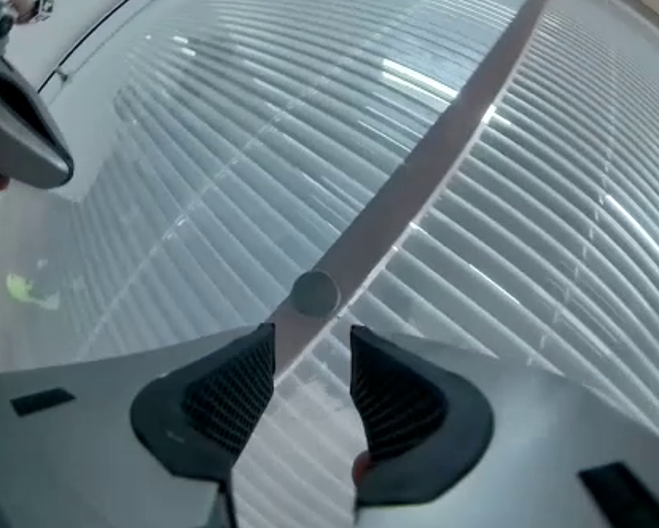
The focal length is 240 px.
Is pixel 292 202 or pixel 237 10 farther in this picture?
pixel 237 10

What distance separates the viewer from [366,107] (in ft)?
0.710

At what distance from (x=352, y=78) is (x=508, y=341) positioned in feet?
0.984

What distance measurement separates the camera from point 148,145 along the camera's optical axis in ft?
0.844

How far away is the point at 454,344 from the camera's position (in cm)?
16.8

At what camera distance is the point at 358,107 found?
8.57 inches

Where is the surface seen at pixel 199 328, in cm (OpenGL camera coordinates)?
(-11.5, -6.3, -20.4)

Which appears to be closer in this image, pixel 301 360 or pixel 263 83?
pixel 301 360

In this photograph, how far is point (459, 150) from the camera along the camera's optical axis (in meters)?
0.184

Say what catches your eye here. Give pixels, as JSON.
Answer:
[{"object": "round knob", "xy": [314, 295]}]

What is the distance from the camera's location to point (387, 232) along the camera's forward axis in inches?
7.20

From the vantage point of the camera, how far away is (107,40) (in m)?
0.378

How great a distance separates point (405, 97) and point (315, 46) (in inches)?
6.24

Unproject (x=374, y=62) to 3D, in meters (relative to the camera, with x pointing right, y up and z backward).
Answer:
(0.062, 0.237, -0.224)

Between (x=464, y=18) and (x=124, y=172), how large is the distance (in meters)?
0.558

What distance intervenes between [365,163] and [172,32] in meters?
0.588

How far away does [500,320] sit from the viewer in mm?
171
